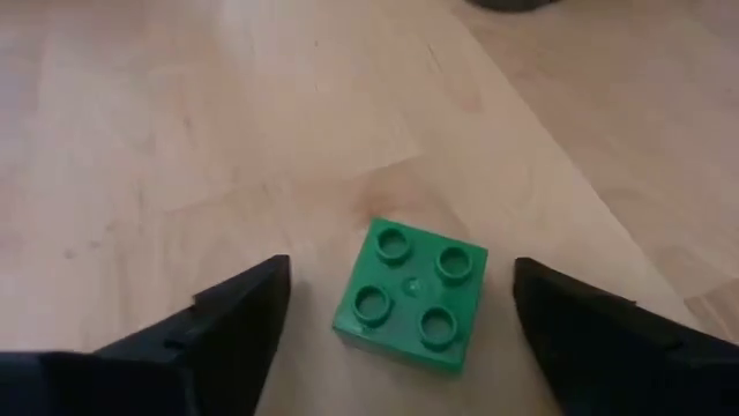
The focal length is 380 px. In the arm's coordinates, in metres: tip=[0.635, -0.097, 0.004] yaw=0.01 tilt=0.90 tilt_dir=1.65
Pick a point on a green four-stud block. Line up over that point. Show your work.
Green four-stud block: pixel (411, 297)
Going straight down, the gripper lands at: (406, 276)
Error right in the image ≈ 0.001 m
Error up in the image ≈ -0.012 m
Image right, in the arm's axes = (cos(yaw), sin(yaw)) = (cos(0.01), sin(0.01)) = (1.000, 0.010)
Image up, in the arm's axes = (-sin(yaw), cos(yaw)) = (-0.010, 1.000)
Move = error right · image right + error up · image up = 0.001 · (1.000, 0.010) + (-0.012) · (-0.010, 1.000) = (0.001, -0.012) m
Goal = tip + move = (0.635, -0.097) + (0.001, -0.012) = (0.636, -0.109) m
Length of the move = √(0.001² + (-0.012)²) = 0.012 m
Lined up before moving (within 0.02 m)? 0.012 < 0.02, so yes
